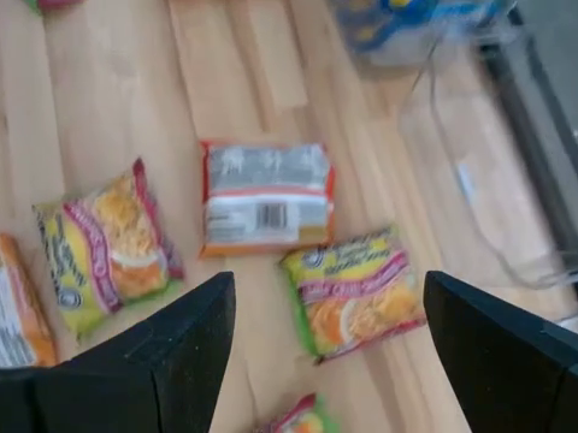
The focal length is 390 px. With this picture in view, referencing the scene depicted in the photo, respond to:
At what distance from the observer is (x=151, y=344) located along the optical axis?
2.60 inches

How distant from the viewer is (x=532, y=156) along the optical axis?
480 mm

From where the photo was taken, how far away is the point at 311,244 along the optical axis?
1.273 ft

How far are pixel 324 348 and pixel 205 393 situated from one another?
29.4 centimetres

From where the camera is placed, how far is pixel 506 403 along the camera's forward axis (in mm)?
72

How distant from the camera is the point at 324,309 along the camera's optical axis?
1.209 ft

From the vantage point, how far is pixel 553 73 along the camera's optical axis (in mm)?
1608

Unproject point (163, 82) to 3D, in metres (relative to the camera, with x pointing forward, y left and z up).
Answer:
(0.445, 0.141, 0.151)

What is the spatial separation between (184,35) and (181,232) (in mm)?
237

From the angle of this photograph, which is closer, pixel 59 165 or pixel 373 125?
pixel 59 165

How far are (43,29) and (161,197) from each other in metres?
0.24

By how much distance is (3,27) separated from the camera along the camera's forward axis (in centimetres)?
43.5

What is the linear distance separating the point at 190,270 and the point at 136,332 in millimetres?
335

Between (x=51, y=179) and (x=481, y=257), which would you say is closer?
(x=51, y=179)

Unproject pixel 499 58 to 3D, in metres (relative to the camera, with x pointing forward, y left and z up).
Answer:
(0.507, -0.276, 0.208)

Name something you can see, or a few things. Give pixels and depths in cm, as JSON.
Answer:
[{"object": "yellow-green packet", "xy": [355, 292], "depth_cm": 37.1}]

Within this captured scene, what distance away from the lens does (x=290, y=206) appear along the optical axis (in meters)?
0.38

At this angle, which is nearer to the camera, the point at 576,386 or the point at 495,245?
the point at 576,386
